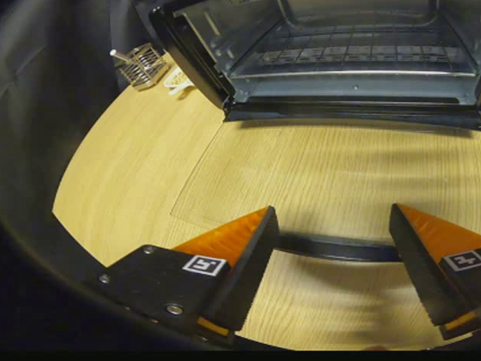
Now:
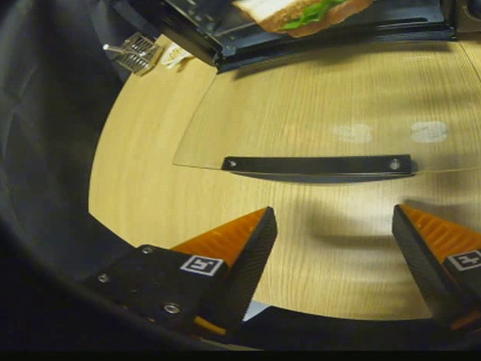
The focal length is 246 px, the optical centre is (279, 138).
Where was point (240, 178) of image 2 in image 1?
hidden
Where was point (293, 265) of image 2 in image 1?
[276, 331]
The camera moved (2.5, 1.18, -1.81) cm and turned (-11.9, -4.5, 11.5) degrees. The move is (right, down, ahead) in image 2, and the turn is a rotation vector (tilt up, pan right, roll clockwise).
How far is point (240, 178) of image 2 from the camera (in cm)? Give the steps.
Match in image 1: hidden, so can't triangulate
Depth ≈ 23.9 cm
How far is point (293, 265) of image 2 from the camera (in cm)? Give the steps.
Match in image 1: (276, 331)
Lens distortion: too large to triangulate
Depth ≈ 17.5 cm
